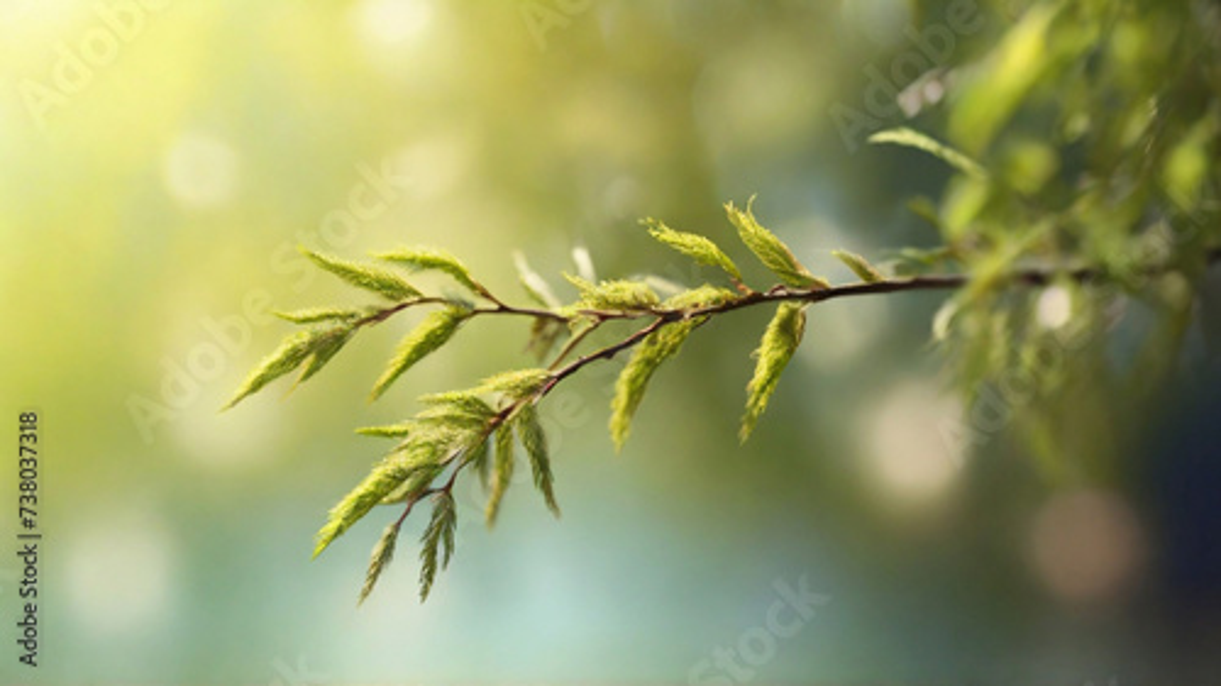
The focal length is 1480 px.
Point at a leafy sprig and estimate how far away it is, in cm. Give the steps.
Pixel: (518, 391)
Opposite edges: (225, 406), (1097, 274)
Size in the image = √((1097 − 225)² + (406 − 274)²) = 882 px
Real size ≈ 22.0 cm
Distance = focal length × real size / size in the image = 1480 × 22.0 / 882 = 36.9 cm
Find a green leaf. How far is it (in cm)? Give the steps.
Pixel: (772, 360)
Opposite edges: (741, 438), (797, 303)
Size in the image = √((797 − 741)² + (438 − 303)²) = 146 px
Real size ≈ 3.6 cm
Distance = focal length × real size / size in the image = 1480 × 3.6 / 146 = 36.5 cm
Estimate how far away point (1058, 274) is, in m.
0.33
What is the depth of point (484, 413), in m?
0.37
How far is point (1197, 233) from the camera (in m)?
0.31
